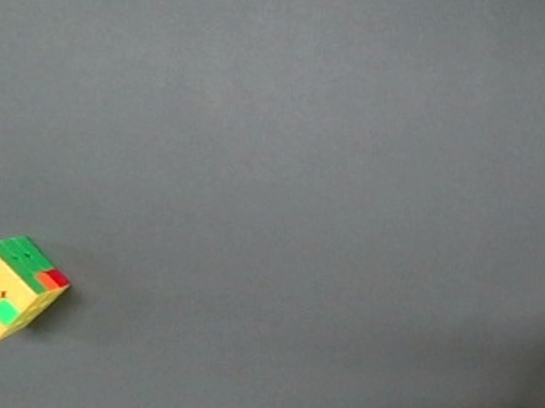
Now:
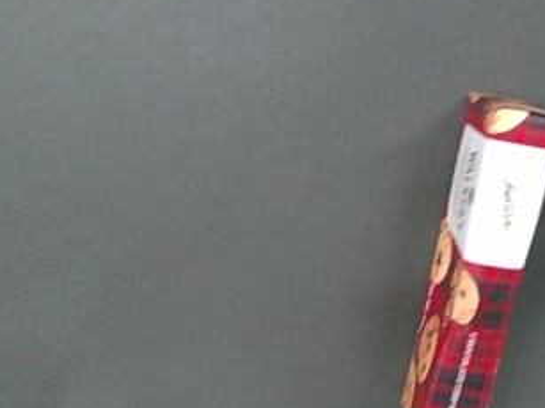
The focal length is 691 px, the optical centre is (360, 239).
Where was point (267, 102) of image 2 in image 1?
[456, 241]
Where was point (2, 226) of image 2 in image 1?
[191, 264]
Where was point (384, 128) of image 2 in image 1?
[543, 294]
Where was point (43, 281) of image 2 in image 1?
[204, 322]
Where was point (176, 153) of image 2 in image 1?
[365, 256]
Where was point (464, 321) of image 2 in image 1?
out of view
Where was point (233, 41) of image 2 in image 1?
[448, 185]
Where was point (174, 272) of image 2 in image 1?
[321, 353]
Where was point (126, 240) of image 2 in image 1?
[292, 312]
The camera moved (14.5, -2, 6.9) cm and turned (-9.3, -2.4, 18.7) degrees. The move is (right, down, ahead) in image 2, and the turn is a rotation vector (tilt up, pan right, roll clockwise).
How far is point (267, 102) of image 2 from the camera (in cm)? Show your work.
In image 1: (456, 241)
Lens distortion: small
With the camera's turn undone = (456, 241) rotated by (9.3, 2.4, -18.7) degrees = (464, 93)
Disparity in x = 464 − 267 = 197 px
Pixels from centre = 464 − 360 = 104 px
Depth = (focal length × move right − pixels from centre × move ahead) / disparity = (691 × 14.5 − 104 × 6.9) / 197 = (10019.5 − 717.6) / 197 = 9301.9 / 197 = 47.2 cm
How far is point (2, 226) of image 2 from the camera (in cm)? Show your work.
In image 1: (191, 264)
Lens distortion: small
With the camera's turn undone = (191, 264) rotated by (9.3, 2.4, -18.7) degrees = (219, 202)
Disparity in x = 219 − 2 = 217 px
Pixels from centre = 219 − 360 = -141 px
Depth = (focal length × move right − pixels from centre × move ahead) / disparity = (691 × 14.5 − (-141) × 6.9) / 217 = (10019.5 − (-972.9)) / 217 = 10992.4 / 217 = 50.7 cm
